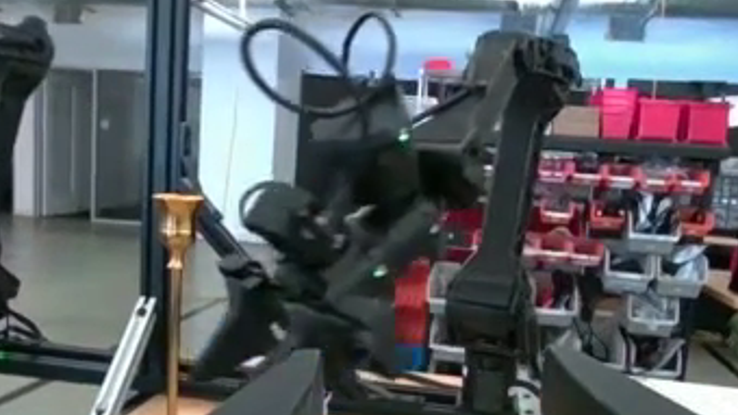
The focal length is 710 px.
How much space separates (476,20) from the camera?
4.86 meters

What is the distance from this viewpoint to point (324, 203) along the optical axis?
1.594 ft

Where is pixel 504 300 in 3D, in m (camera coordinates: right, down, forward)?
(0.136, 0.094, 0.700)

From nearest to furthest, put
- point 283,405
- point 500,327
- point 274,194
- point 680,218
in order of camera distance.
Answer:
1. point 283,405
2. point 274,194
3. point 500,327
4. point 680,218

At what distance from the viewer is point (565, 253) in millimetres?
2322

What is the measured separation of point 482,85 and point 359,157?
21.3 cm

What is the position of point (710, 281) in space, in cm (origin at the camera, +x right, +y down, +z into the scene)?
(111.2, 24.2, 227.3)

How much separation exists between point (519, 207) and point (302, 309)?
340mm

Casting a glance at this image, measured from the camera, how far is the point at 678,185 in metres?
2.24

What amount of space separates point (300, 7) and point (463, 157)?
471.4 cm

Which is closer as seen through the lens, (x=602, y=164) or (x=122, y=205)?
(x=602, y=164)

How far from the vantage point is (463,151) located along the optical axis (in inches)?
21.89

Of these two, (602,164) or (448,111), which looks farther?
(602,164)

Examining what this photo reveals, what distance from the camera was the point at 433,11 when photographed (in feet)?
16.04

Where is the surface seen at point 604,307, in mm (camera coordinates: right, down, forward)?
(777, 331, 2304)

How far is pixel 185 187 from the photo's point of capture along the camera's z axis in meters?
0.75

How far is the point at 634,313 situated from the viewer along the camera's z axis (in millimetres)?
2238

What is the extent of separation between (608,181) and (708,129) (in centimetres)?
34.1

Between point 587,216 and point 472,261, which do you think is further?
point 587,216

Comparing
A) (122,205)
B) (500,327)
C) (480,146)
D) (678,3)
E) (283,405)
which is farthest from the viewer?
(122,205)

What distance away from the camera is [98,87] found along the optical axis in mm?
5076

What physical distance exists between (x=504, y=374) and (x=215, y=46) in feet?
14.06

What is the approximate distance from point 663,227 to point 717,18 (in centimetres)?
293.0
